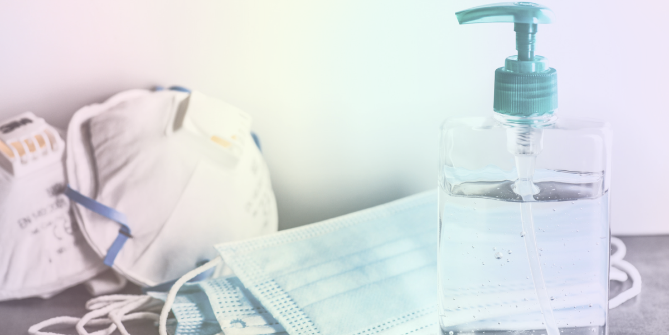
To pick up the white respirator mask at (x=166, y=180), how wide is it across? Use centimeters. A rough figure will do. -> 11 centimeters
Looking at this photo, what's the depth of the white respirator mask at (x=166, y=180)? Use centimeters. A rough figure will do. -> 36 centimeters
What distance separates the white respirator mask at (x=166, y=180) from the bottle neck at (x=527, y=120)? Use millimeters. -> 184 millimeters
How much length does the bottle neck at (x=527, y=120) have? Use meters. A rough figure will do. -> 0.03 meters
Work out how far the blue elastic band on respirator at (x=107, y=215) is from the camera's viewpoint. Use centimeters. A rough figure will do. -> 35 centimeters
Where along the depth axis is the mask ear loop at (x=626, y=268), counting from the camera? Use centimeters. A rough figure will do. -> 38 centimeters
